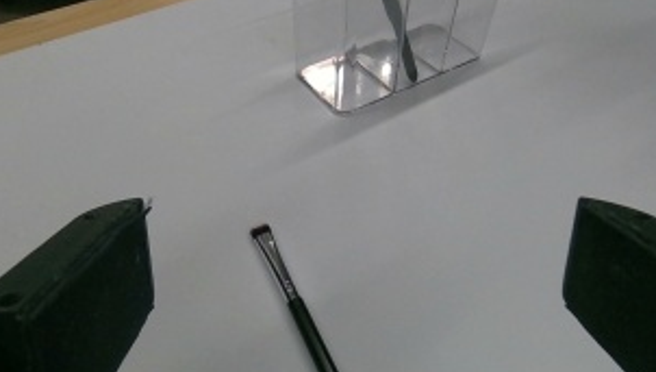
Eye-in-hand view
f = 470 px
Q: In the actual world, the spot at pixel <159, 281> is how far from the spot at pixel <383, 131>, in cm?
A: 15.6 centimetres.
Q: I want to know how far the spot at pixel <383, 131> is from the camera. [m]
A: 0.292 metres.
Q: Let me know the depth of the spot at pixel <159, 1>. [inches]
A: 17.3 inches.
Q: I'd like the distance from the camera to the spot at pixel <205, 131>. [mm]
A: 289 millimetres.
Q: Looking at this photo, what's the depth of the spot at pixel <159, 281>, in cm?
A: 21.8 centimetres.
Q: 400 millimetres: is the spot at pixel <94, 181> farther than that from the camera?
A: No.
